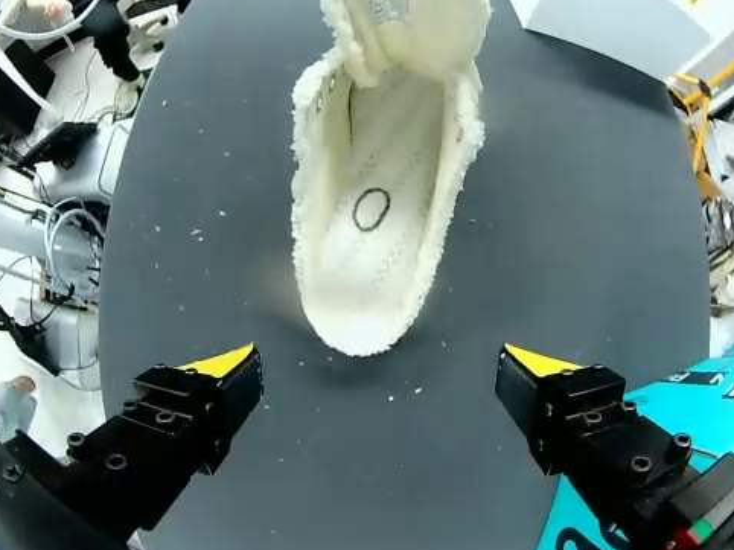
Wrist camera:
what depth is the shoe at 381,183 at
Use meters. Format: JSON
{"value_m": 0.22}
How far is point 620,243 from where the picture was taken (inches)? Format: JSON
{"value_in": 9}
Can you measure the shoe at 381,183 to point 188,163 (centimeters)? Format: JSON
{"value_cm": 16}
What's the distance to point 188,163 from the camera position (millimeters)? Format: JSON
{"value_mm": 219}
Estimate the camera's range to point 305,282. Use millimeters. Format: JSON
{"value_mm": 170}
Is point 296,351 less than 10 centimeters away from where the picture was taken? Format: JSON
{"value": false}
